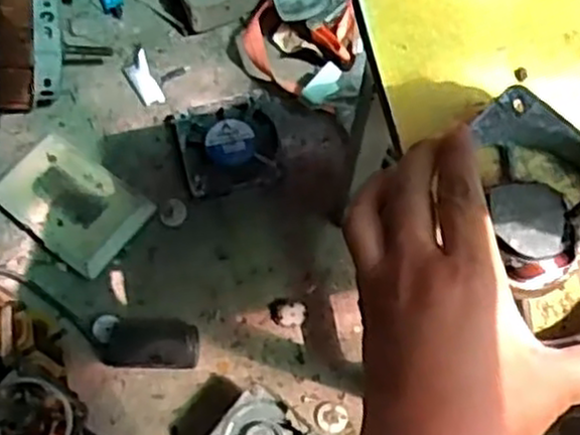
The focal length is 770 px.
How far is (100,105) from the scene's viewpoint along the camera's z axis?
2.875 feet

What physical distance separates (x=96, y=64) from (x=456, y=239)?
0.661 meters

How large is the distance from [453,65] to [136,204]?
1.585 feet

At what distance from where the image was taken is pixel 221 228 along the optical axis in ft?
2.718

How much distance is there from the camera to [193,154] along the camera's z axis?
0.844 m

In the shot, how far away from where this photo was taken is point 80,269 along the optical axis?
795mm

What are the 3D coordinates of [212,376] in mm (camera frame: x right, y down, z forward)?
(-79, 163, 789)

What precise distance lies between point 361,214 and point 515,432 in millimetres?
113

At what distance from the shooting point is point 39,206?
805 mm

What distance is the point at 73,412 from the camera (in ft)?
2.287

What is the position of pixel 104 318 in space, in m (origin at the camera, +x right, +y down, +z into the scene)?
(-0.193, 0.105, 0.793)

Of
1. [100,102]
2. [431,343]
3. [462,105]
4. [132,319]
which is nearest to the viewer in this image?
[431,343]

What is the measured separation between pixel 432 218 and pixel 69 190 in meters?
0.564

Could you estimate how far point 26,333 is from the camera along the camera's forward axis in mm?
728

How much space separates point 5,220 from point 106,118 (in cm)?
15.9

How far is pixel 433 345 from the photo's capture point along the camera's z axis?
0.995ft

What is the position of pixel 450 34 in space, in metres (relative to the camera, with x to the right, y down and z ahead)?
(0.087, -0.099, 0.416)

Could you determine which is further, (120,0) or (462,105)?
(120,0)

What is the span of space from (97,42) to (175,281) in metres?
0.308

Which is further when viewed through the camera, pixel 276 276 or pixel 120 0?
pixel 120 0

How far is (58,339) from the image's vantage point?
31.34 inches

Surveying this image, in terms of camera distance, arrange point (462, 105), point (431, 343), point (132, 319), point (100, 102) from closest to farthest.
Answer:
point (431, 343) → point (462, 105) → point (132, 319) → point (100, 102)

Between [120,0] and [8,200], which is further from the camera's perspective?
[120,0]
